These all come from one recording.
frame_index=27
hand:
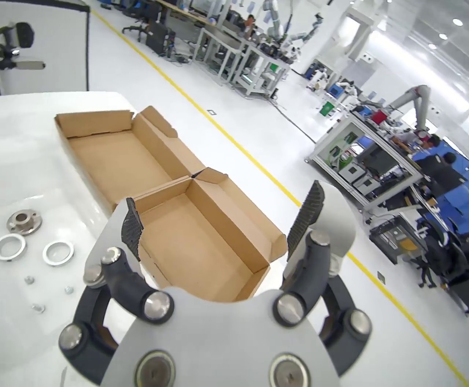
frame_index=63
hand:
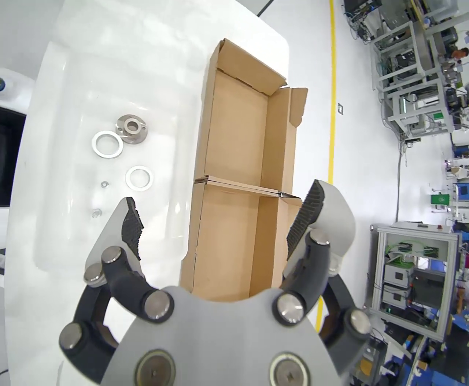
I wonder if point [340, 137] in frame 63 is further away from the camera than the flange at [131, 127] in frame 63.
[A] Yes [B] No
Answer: [A] Yes
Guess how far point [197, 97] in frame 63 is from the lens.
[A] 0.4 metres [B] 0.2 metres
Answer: [A] 0.4 metres
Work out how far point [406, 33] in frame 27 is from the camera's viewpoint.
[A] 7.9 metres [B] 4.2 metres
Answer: [B] 4.2 metres
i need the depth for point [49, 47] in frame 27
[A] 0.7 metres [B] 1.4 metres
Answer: [A] 0.7 metres
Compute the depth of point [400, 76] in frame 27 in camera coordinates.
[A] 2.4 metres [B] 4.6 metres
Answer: [B] 4.6 metres
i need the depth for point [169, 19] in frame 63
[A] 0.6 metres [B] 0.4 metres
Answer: [B] 0.4 metres
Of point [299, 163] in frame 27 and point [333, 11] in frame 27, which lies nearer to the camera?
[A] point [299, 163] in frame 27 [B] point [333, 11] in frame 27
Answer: [A] point [299, 163] in frame 27
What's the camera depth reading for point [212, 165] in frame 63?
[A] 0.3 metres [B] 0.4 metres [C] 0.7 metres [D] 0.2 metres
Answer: [B] 0.4 metres
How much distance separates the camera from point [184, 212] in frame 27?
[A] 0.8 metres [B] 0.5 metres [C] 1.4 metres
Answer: [B] 0.5 metres
